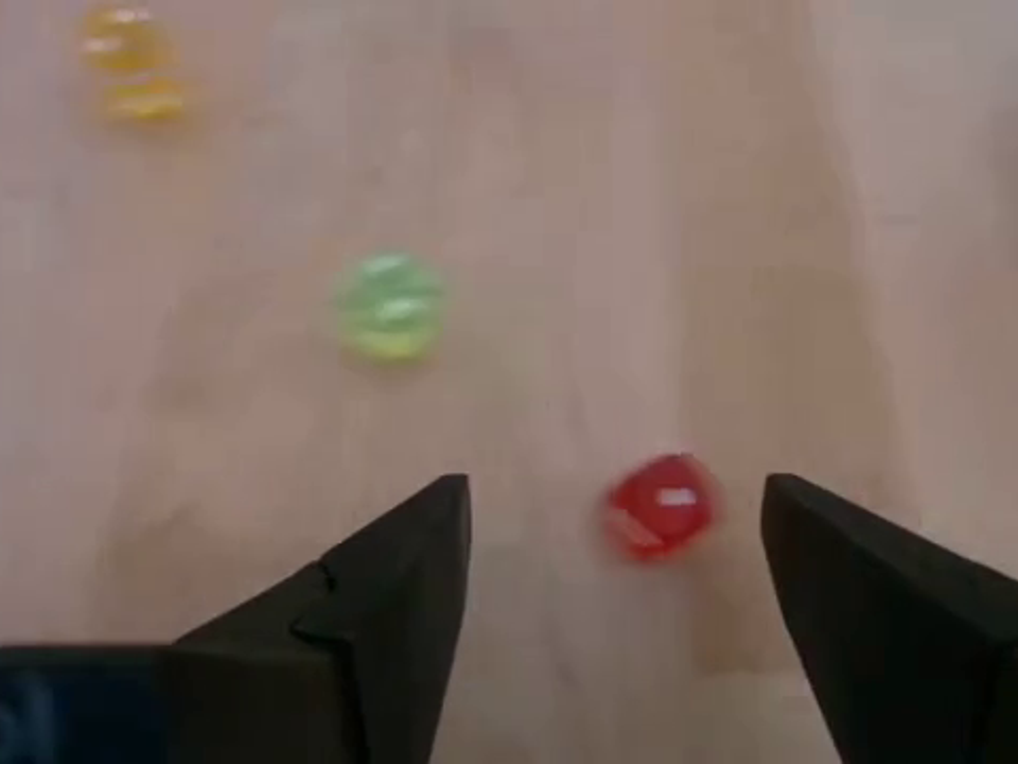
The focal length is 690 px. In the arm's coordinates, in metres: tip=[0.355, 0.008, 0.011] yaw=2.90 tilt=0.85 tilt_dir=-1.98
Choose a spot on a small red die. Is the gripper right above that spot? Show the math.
Small red die: at (660, 501)
Where the gripper would land: (599, 515)
Gap right in the picture: about 0.009 m
Gap up in the picture: about 0.001 m
Picture right, in the arm's axes = (cos(yaw), sin(yaw)) = (cos(2.90), sin(2.90)) = (-0.971, 0.239)
Picture up, in the arm's axes = (-sin(yaw), cos(yaw)) = (-0.239, -0.971)
Move = gap right * picture right + gap up * picture up = 0.009 * (-0.971, 0.239) + 0.001 * (-0.239, -0.971) = (-0.009, 0.001) m
Target = tip + move = (0.355, 0.008) + (-0.009, 0.001) = (0.346, 0.009) m
Distance to move = sqrt((-0.009)^2 + 0.001^2) = 0.009 m
Lined up (within 0.02 m)? 0.009 < 0.02, so yes
